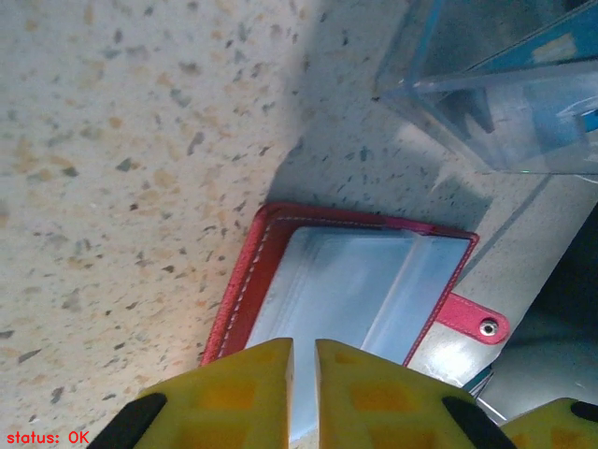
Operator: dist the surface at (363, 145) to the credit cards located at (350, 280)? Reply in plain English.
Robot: The actual distance between the surface at (363, 145) and the credit cards located at (350, 280) is close to 43 mm.
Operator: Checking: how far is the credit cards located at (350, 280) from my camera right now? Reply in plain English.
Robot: Judging by eye, the credit cards located at (350, 280) are 119 mm from the camera.
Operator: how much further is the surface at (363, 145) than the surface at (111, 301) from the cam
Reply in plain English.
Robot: Behind the surface at (111, 301), at a greater camera distance, sits the surface at (363, 145), by 31 mm.
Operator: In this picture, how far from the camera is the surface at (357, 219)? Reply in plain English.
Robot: In this image, the depth of the surface at (357, 219) is roughly 118 mm.
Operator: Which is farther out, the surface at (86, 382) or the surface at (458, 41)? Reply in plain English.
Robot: Of the surface at (86, 382) and the surface at (458, 41), the camera is farther from the surface at (458, 41).
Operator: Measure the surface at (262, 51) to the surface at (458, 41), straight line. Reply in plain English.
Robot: The 3D distance between the surface at (262, 51) and the surface at (458, 41) comes to 73 mm.
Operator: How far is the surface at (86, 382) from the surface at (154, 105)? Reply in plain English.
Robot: Measured in 3D, the distance from the surface at (86, 382) to the surface at (154, 105) is 64 mm.
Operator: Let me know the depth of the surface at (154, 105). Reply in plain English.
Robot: The camera sees the surface at (154, 105) at a depth of 64 mm.
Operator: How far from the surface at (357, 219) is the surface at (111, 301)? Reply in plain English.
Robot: Going straight from the surface at (111, 301) to the surface at (357, 219) covers 74 mm.
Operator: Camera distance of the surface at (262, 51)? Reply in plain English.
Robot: The camera sees the surface at (262, 51) at a depth of 72 mm.
